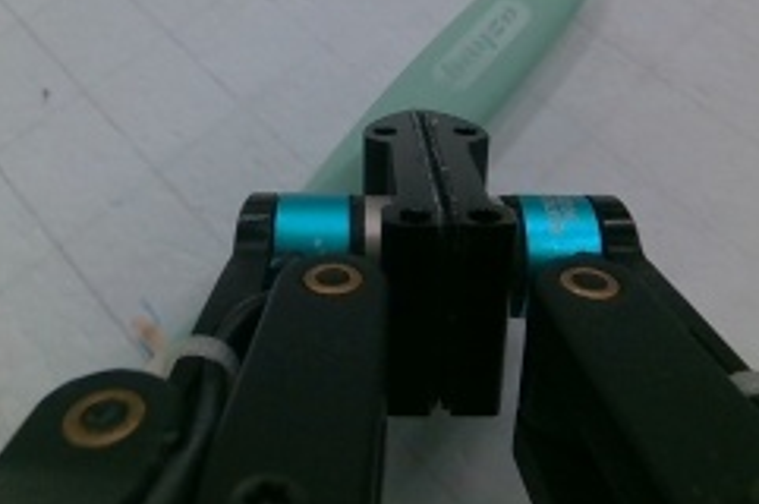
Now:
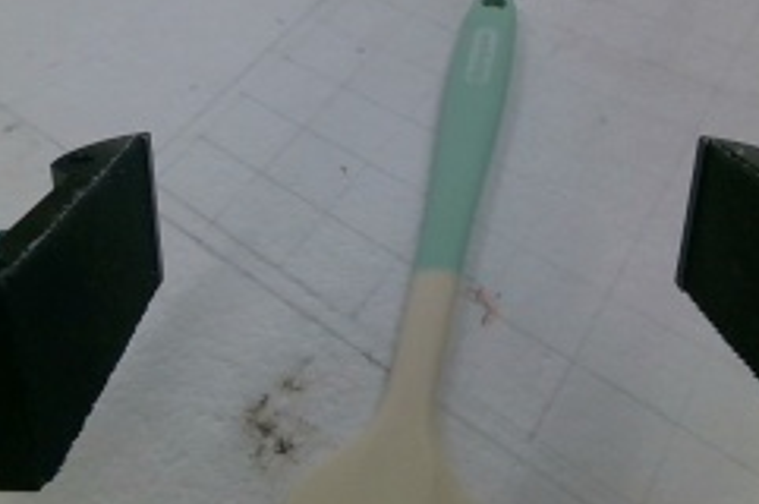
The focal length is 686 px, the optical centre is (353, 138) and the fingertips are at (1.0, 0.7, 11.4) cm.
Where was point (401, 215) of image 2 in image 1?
[92, 181]
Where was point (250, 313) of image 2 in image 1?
out of view
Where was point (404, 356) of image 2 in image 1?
out of view
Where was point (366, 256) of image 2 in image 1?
[13, 236]
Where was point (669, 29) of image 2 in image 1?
out of view
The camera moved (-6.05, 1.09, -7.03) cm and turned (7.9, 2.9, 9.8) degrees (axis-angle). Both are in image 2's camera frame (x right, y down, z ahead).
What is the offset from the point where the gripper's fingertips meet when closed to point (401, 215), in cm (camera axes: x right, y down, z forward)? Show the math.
Match in image 1: (92, 181)
Lens distortion: small
With the camera's turn undone = (92, 181) rotated by (-7.9, -2.9, -9.8) degrees = (65, 328)
Shift in x = 65 - 401 = -336 px
Pixels from centre = 65 - 353 = -288 px
Depth = (focal length * move right - pixels from centre * move ahead) / shift = (686 * (-6.05) - (-288) * (-7.03)) / (-336) = (-4150.3 - 2024.64) / (-336) = -6174.94 / (-336) = 18.4 cm
Right of the camera = (x - centre x) * depth / focal length = (401 - 353) * 18.4 / 686 = 1.3 cm
Down from the camera = (y - centre y) * depth / focal length = (215 - 138) * 18.4 / 686 = 2.1 cm
Offset = (right, down, depth) - fingertips = (1.3, 2.1, 18.4) - (1.0, 0.7, 11.4) = (0.3, 1.4, 7.0) cm
Is that point where the fingertips would close? no
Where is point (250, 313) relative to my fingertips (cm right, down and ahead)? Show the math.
Match in image 1: out of view, so can't triangulate
Depth by eye ≈ 16.9 cm
Right of the camera = (x - centre x) * depth / focal length = (250 - 353) * 16.9 / 686 = -2.5 cm
Down from the camera = (y - centre y) * depth / focal length = (313 - 138) * 16.9 / 686 = 4.3 cm
Offset = (right, down, depth) - fingertips = (-2.5, 4.3, 16.9) - (1.0, 0.7, 11.4) = (-3.5, 3.6, 5.5) cm
Is that point where the fingertips would close? no
